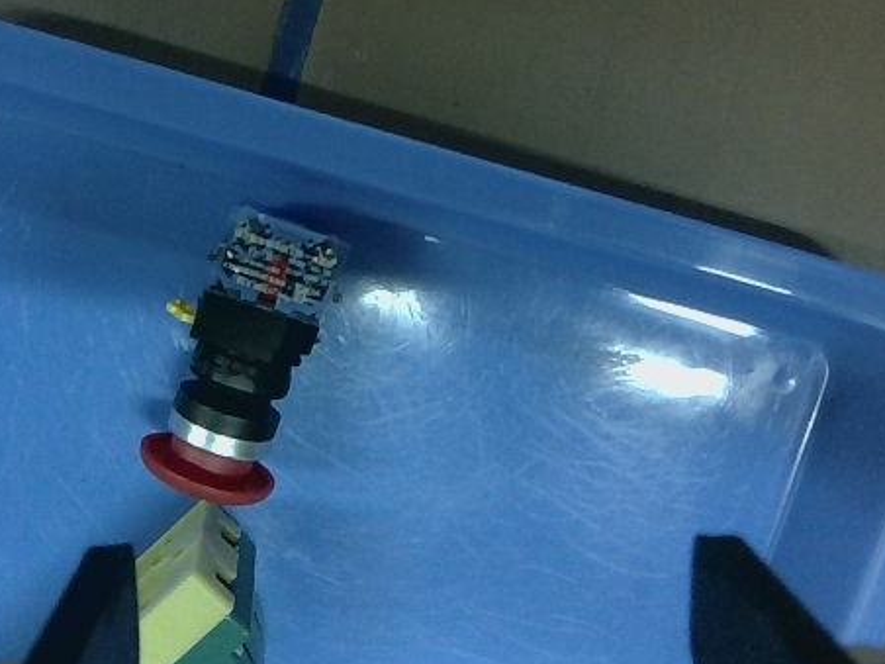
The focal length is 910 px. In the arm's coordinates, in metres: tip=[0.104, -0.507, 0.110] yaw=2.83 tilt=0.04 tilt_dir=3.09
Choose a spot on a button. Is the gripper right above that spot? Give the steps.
Button: pixel (245, 380)
Where the gripper would land: (366, 389)
Offset right in the picture: about -0.033 m
Offset up in the picture: about 0.012 m
Picture right, in the arm's axes = (cos(yaw), sin(yaw)) = (cos(2.83), sin(2.83)) = (-0.952, 0.307)
Picture up, in the arm's axes = (-sin(yaw), cos(yaw)) = (-0.307, -0.952)
Move = offset right * picture right + offset up * picture up = -0.033 * (-0.952, 0.307) + 0.012 * (-0.307, -0.952) = (0.028, -0.022) m
Goal = tip + move = (0.104, -0.507) + (0.028, -0.022) = (0.132, -0.529) m
Length of the move = sqrt(0.028^2 + (-0.022)^2) = 0.036 m
Lined up (within 0.02 m)? 0.036 >= 0.02, so no
